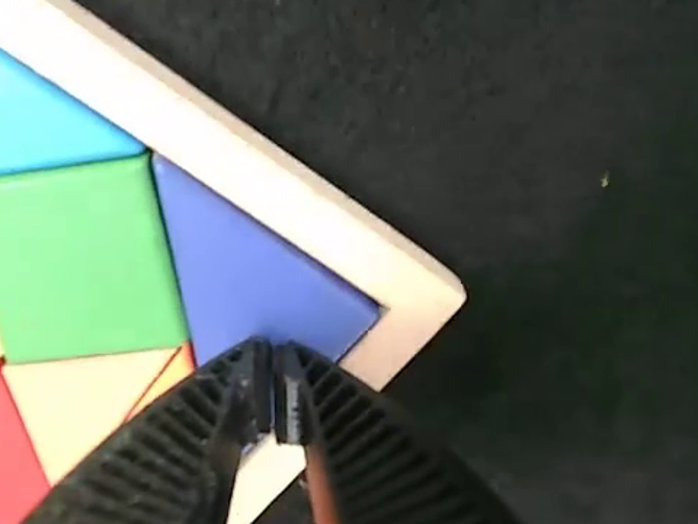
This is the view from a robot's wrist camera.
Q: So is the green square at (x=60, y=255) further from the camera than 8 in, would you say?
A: no
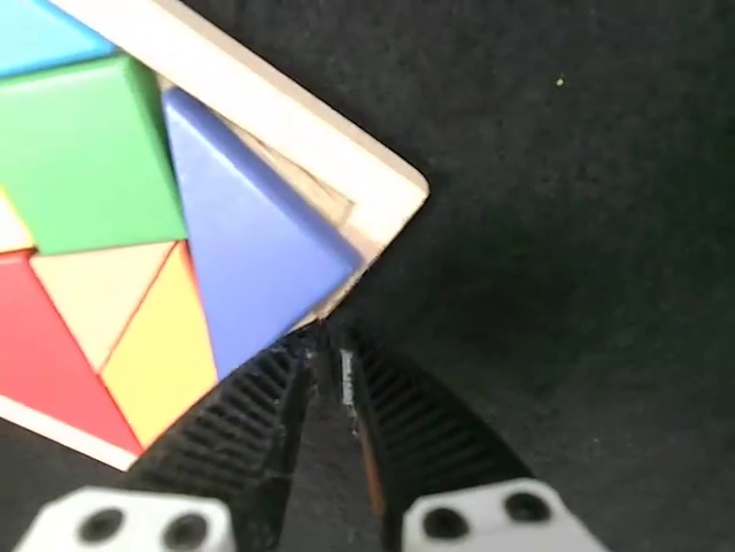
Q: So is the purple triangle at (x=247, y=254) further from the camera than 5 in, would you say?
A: no
